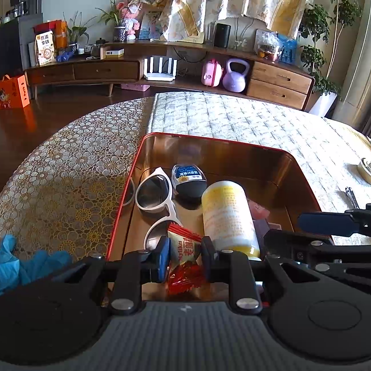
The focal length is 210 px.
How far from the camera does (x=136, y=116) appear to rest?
1.316 ft

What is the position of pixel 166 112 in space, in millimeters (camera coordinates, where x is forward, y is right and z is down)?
(403, -36, -144)

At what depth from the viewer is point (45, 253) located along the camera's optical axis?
16.1cm

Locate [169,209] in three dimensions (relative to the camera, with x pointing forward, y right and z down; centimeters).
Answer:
(19.9, -1.5, 2.3)

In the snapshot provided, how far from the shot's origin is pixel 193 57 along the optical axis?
1.62 metres

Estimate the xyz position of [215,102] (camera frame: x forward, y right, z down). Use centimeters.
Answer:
(45.3, 6.8, -18.6)

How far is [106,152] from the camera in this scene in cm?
31.2

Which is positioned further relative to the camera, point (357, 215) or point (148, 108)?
point (148, 108)

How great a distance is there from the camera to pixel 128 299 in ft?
0.20

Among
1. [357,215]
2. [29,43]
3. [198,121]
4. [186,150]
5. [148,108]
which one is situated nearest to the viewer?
[357,215]

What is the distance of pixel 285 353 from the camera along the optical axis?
3.6 cm

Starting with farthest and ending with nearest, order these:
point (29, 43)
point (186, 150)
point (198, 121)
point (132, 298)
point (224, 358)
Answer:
1. point (29, 43)
2. point (198, 121)
3. point (186, 150)
4. point (132, 298)
5. point (224, 358)

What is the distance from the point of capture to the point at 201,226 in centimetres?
22.6

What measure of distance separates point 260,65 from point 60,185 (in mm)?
1568

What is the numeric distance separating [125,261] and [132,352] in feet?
0.17

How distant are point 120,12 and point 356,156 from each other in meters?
1.87

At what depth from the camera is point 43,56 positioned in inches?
53.04

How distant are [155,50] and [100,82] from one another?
1.671 ft

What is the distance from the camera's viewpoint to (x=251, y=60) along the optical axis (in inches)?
53.13

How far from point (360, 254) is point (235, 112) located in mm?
423

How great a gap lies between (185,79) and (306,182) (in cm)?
165.6

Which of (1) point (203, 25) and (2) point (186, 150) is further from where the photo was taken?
(1) point (203, 25)

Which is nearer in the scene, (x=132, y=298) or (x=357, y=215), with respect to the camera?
(x=132, y=298)
